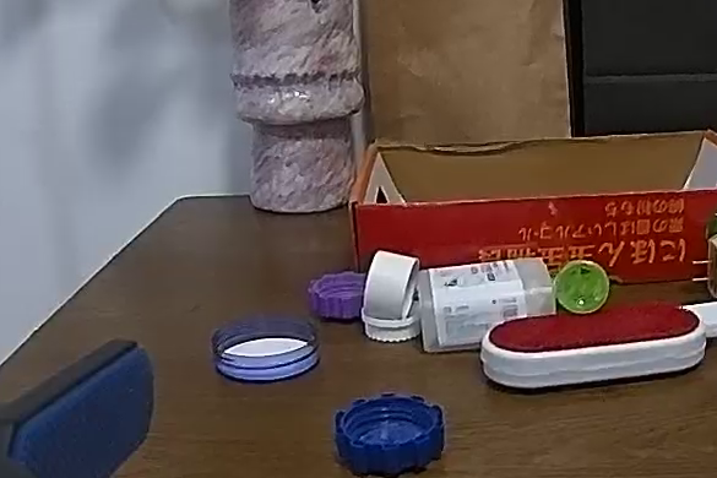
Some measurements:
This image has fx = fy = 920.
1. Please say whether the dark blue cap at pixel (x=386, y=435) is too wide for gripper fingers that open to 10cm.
No
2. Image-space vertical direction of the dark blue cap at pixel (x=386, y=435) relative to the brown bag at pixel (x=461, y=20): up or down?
down
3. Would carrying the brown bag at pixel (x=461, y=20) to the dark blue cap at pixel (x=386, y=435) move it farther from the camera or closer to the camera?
closer
